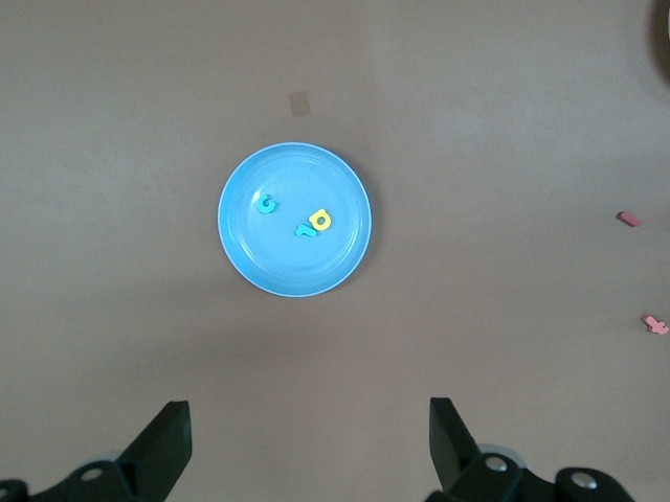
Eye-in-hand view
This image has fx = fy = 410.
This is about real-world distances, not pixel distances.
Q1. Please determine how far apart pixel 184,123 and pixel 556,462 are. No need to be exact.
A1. 0.70 metres

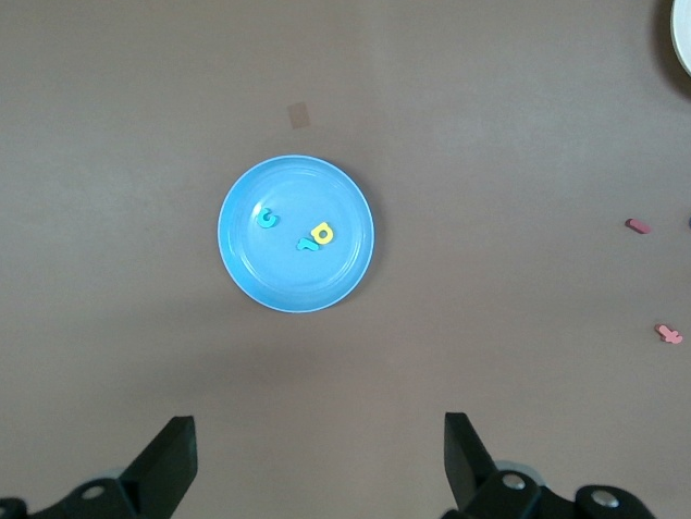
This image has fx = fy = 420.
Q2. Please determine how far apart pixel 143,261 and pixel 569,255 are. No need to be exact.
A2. 0.56 metres

